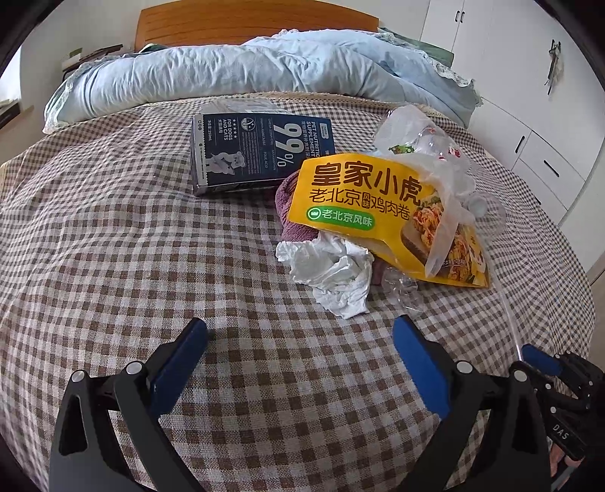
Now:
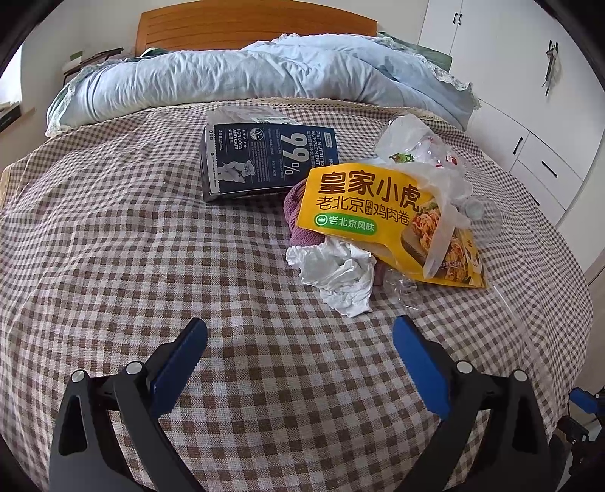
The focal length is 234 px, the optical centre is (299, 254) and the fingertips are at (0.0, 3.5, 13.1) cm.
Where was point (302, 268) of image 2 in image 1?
[292, 265]
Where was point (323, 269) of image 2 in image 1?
[316, 267]
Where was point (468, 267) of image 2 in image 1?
[472, 266]
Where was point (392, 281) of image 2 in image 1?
[391, 279]
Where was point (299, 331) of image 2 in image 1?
[288, 333]
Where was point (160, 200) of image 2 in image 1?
[149, 194]
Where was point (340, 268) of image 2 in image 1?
[335, 265]
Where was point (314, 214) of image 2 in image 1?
[307, 208]
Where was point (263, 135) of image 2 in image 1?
[255, 125]
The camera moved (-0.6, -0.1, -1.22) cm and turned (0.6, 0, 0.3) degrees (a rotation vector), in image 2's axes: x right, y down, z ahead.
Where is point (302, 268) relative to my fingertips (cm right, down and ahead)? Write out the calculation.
In image 1: (292, 265)
Lens distortion: small
With the camera's turn undone = (292, 265) rotated by (-0.6, 0, -0.3) degrees = (292, 267)
Shift in x = 292 - 302 = -10 px
Pixels from centre = 292 - 299 = -7 px
Depth = (focal length × move right - pixels from centre × move ahead) / shift = (234 × (-0.6) - (-7) × (-1.22)) / (-10) = (-140.4 - 8.54) / (-10) = -148.94 / (-10) = 14.9 cm
Right of the camera = (x - centre x) × depth / focal length = (302 - 299) × 14.9 / 234 = 0.2 cm
Down from the camera = (y - centre y) × depth / focal length = (268 - 254) × 14.9 / 234 = 0.9 cm
Offset = (right, down, depth) - fingertips = (0.2, 0.9, 14.9) - (0.0, 3.5, 13.1) = (0.2, -2.6, 1.8) cm
Between the fingers? no
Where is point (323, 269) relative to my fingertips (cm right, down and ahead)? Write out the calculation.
In image 1: (316, 267)
Lens distortion: small
With the camera's turn undone = (316, 267) rotated by (-0.6, 0, -0.3) degrees = (316, 269)
Shift in x = 316 - 323 = -7 px, too small to triangulate
Depth ≈ 16.3 cm
Right of the camera = (x - centre x) × depth / focal length = (323 - 299) × 16.3 / 234 = 1.7 cm
Down from the camera = (y - centre y) × depth / focal length = (269 - 254) × 16.3 / 234 = 1.0 cm
Offset = (right, down, depth) - fingertips = (1.7, 1.0, 16.3) - (0.0, 3.5, 13.1) = (1.7, -2.5, 3.2) cm
Between the fingers? no
